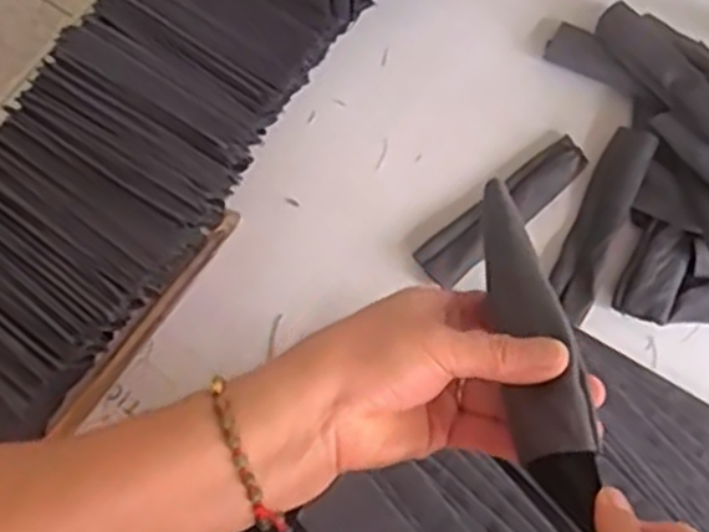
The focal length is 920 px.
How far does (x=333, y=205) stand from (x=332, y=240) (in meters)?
0.027

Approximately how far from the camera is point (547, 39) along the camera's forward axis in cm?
70.7

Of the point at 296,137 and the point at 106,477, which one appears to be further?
the point at 296,137

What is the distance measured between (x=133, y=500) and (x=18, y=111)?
36.6cm

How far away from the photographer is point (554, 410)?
407 millimetres

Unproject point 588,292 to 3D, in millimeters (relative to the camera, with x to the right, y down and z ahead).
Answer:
(167, 19, 646)

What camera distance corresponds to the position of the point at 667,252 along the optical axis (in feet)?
2.114

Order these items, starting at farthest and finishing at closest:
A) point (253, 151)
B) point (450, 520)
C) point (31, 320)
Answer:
point (253, 151)
point (31, 320)
point (450, 520)

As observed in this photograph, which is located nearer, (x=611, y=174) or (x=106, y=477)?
(x=106, y=477)

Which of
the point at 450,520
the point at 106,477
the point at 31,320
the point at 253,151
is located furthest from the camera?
the point at 253,151

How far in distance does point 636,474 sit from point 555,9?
0.364 metres

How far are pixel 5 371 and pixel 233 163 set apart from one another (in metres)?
0.200

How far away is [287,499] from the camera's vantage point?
399 millimetres

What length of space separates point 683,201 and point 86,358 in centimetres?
42.9

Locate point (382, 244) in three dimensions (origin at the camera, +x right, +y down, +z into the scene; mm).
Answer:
(21, -16, 668)

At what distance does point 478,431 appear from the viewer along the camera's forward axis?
43.5 cm

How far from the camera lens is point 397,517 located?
53.8cm

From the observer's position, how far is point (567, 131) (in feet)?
2.250

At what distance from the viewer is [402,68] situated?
2.321 ft

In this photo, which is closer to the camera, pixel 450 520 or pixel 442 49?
pixel 450 520

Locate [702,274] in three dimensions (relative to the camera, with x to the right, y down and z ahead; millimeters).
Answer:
(247, 6, 641)

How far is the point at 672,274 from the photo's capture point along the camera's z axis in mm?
641

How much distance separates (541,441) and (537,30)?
41.1 centimetres
